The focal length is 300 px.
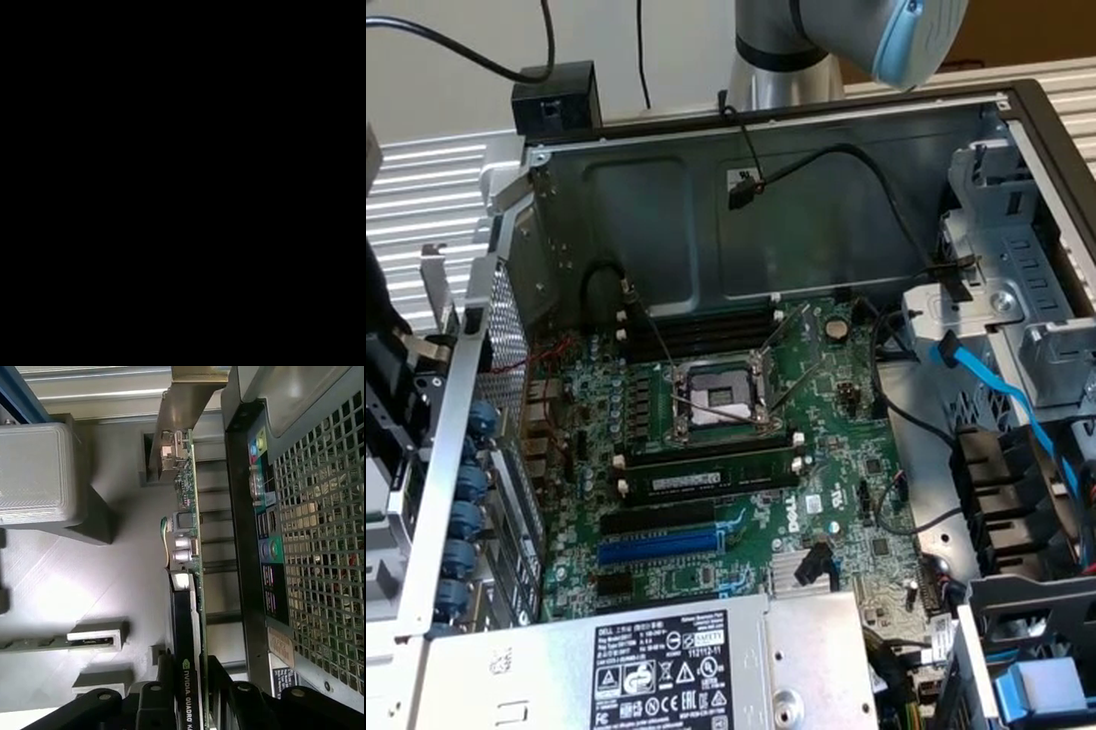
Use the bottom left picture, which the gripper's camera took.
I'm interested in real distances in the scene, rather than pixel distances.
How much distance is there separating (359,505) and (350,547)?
1.8 centimetres

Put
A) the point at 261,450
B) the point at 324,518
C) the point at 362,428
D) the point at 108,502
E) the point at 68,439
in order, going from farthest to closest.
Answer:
the point at 108,502 > the point at 261,450 > the point at 324,518 > the point at 362,428 > the point at 68,439

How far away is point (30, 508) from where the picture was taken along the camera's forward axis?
8.3 centimetres

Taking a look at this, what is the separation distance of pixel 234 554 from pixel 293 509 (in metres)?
0.075

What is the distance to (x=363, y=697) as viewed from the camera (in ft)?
0.391

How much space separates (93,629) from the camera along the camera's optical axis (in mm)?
205

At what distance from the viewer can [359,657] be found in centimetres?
12.2

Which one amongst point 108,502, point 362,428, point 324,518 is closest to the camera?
point 362,428

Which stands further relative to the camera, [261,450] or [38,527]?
[261,450]

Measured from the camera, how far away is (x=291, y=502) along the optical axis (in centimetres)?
16.8

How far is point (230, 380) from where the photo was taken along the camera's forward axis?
0.207m

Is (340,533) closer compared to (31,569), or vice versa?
(340,533)

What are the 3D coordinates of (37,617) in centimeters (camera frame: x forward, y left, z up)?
(21.4, 10.7, -5.1)

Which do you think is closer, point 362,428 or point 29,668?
point 362,428

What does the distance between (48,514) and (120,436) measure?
165 millimetres

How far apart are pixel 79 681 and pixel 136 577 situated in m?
0.084

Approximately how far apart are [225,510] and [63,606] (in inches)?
5.63

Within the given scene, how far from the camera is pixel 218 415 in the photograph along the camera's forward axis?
23.8 cm

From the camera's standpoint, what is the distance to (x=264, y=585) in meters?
0.218

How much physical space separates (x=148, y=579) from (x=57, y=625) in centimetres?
7.5

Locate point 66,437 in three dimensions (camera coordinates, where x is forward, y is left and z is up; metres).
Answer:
(0.085, 0.034, 0.032)

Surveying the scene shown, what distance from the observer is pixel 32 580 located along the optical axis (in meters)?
0.214

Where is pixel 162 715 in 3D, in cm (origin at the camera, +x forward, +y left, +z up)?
(8.4, 0.6, -4.8)
